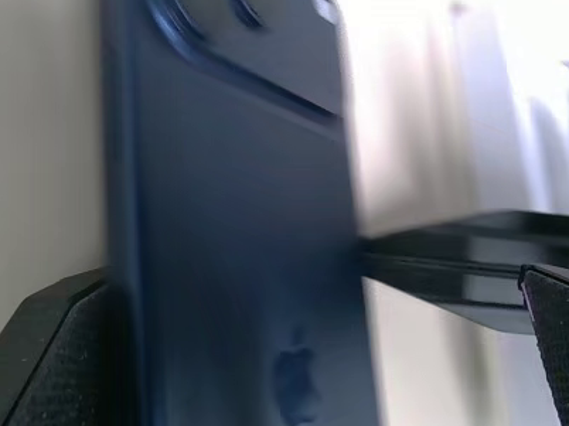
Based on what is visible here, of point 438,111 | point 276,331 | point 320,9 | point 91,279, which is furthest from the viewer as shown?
point 438,111

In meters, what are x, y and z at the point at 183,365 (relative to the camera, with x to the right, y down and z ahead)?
(-0.016, 0.024, 0.088)

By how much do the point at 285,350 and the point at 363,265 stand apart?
3.9cm

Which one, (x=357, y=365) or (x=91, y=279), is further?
(x=357, y=365)

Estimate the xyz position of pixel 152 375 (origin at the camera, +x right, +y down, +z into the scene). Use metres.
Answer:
(-0.020, 0.025, 0.083)

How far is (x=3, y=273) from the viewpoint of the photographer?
0.088 m

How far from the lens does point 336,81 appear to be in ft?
0.487

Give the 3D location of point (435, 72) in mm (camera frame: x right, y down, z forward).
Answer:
(56, -52, 209)

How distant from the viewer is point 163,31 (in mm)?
100

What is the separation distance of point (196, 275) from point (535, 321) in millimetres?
59

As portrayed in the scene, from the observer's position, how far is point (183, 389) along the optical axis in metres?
0.087

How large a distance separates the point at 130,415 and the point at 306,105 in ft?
0.268

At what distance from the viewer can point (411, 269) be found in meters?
0.139

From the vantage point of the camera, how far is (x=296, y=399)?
0.365 feet

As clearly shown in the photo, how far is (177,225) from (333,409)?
57mm

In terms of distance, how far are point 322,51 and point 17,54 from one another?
0.076 metres

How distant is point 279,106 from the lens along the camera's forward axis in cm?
12.6

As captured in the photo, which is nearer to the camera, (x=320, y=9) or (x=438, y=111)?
(x=320, y=9)

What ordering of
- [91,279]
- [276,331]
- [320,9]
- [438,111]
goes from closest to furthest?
[91,279]
[276,331]
[320,9]
[438,111]

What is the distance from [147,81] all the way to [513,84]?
0.164 meters

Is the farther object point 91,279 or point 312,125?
point 312,125

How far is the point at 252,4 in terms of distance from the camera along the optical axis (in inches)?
4.81

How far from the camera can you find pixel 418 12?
209 millimetres
